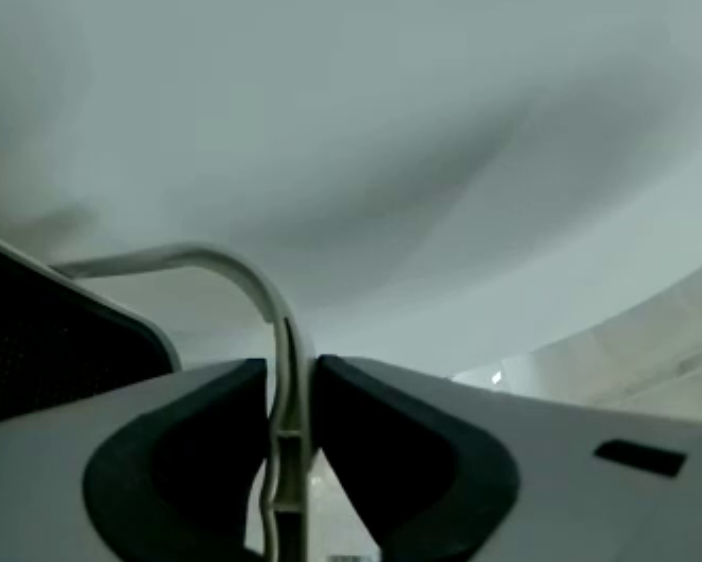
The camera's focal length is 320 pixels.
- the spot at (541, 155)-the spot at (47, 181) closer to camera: The spot at (47, 181).
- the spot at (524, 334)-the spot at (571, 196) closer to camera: The spot at (571, 196).
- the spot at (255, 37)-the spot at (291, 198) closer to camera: The spot at (255, 37).
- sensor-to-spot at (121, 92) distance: 112 mm.
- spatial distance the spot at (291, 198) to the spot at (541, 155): 189 mm.
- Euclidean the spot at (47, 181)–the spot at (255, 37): 165 mm.
